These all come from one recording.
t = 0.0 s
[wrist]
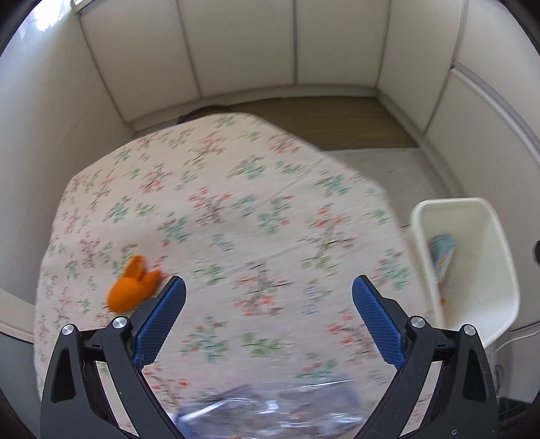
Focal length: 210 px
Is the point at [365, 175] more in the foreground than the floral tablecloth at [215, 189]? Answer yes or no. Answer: No
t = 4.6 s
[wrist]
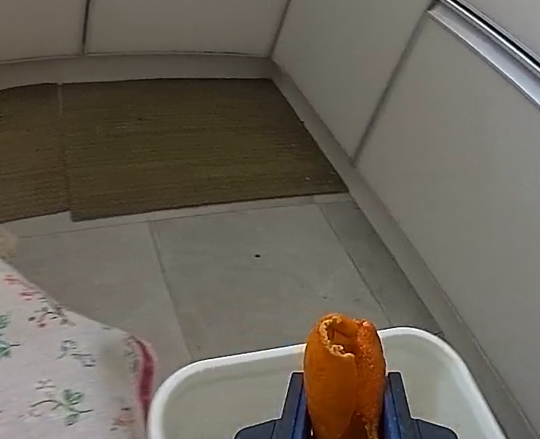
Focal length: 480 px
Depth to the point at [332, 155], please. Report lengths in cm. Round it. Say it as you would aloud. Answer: Ninety-one centimetres
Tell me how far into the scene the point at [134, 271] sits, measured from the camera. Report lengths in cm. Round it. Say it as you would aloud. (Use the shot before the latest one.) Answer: Twenty centimetres
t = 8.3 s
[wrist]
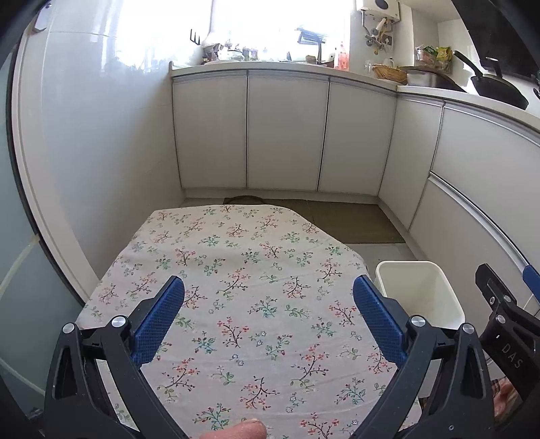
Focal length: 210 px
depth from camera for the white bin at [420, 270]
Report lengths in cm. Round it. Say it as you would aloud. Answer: Forty-four centimetres
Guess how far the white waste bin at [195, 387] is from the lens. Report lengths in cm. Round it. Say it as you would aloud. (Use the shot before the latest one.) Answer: Twenty-seven centimetres
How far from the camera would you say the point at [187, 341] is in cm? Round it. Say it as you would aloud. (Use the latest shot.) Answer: Twenty-eight centimetres
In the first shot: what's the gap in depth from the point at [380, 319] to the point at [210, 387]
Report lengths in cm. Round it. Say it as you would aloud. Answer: Eight centimetres
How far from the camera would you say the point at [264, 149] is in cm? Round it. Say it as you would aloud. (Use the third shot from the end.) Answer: Thirty centimetres
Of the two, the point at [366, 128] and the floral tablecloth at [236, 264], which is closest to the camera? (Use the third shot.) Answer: The floral tablecloth at [236, 264]
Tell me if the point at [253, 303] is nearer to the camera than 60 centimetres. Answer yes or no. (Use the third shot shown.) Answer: Yes
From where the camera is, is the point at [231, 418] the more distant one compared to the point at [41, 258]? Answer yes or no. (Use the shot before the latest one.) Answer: No
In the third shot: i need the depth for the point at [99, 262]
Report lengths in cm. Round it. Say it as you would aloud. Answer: Forty-eight centimetres
